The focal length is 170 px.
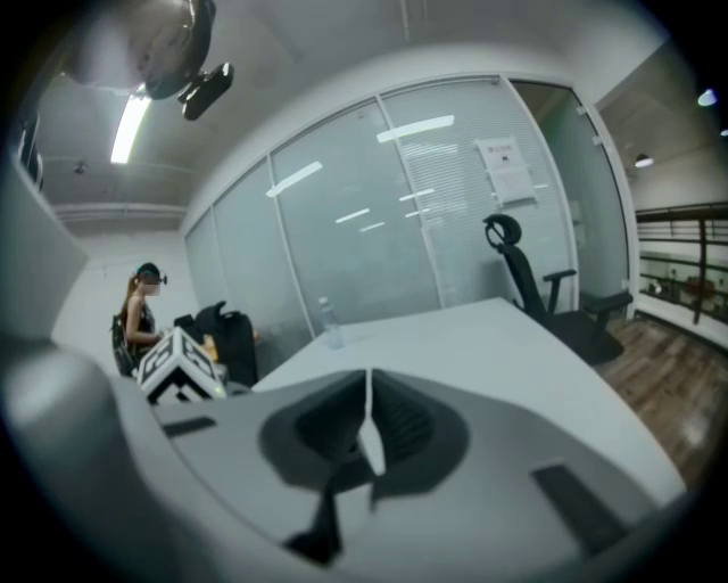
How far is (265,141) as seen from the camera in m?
1.250

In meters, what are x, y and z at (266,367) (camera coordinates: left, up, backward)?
(1.231, -0.955, -1.745)

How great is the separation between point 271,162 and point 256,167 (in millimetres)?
226

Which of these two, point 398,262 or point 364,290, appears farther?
point 364,290

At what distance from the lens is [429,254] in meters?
1.069

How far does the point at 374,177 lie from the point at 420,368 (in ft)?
3.881

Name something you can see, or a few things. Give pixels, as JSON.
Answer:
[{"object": "clear water bottle", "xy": [330, 320]}]

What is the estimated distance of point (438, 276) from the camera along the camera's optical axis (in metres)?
1.080

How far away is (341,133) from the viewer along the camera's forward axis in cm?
105.7

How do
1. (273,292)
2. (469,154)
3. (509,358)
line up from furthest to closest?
1. (273,292)
2. (469,154)
3. (509,358)

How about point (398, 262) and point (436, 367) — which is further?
point (398, 262)

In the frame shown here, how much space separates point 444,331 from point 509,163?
47.80 inches

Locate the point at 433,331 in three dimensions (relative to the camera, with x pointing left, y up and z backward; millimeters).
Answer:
(-255, -177, -641)

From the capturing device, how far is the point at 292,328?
4.916 feet

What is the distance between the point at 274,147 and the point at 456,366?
6.751 feet

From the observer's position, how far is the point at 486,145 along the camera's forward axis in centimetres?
81.6

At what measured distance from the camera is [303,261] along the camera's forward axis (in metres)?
1.337

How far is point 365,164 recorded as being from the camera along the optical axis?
41.96 inches
